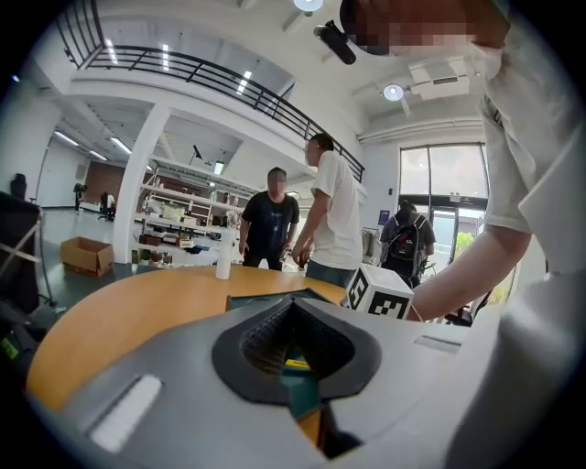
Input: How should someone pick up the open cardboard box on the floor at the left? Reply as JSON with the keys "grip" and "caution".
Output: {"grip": "Hold it with both hands, supporting it from underneath", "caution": "Don't lift it by the open flaps, which could bend or tear"}
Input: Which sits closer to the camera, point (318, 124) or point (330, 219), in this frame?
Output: Point (330, 219).
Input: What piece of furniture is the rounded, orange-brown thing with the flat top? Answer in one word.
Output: Table
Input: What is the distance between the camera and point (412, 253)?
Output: Approximately 0.83 metres.
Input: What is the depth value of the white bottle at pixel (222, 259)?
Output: About 0.50 metres.
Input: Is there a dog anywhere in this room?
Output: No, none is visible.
